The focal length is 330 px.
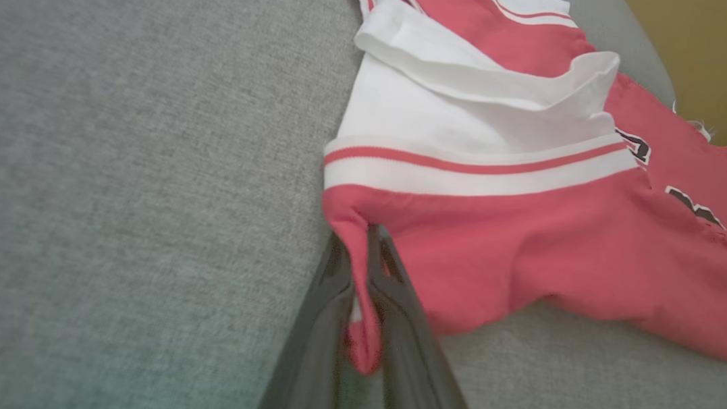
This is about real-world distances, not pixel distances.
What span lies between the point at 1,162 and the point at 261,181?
0.199 feet

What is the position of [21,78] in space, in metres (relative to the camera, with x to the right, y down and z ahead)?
(-0.090, -0.033, 0.082)

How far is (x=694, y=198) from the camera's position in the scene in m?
0.22

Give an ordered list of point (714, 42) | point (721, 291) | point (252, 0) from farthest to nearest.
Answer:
point (714, 42) > point (721, 291) > point (252, 0)

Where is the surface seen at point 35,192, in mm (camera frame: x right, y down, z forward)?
(-77, -3, 73)

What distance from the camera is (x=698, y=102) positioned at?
2.006ft

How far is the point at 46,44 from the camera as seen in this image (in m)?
0.09

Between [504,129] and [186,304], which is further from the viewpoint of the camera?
[504,129]

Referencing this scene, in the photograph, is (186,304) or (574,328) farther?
(574,328)

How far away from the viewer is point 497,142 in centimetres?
13.6

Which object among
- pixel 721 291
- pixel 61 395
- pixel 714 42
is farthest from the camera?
pixel 714 42

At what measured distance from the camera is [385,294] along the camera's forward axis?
0.08 m

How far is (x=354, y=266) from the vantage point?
85mm

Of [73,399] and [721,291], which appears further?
[721,291]

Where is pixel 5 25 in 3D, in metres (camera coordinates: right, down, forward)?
(-0.101, -0.051, 0.085)

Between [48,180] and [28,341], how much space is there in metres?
0.04

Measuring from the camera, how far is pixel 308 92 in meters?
0.12

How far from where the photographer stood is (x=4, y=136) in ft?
0.25

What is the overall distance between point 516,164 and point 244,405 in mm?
121

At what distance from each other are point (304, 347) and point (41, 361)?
5.5cm

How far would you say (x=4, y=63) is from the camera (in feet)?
0.27

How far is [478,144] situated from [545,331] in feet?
0.24
